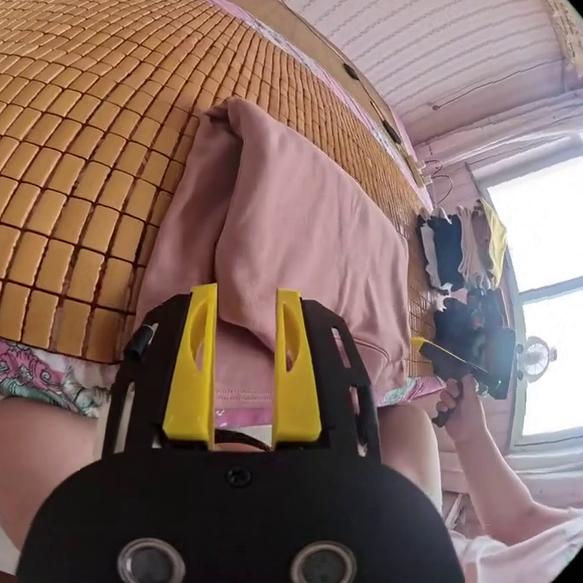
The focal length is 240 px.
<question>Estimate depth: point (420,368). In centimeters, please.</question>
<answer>Its depth is about 70.1 centimeters.</answer>
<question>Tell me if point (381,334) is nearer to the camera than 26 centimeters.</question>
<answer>No.</answer>
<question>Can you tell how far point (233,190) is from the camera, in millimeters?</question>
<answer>Close to 248 millimeters.</answer>
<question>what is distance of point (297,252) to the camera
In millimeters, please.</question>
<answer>That's 266 millimeters.</answer>
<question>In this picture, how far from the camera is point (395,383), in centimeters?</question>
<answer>49.6 centimeters or so.</answer>
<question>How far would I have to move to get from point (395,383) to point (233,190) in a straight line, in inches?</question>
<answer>Close to 19.4 inches.</answer>
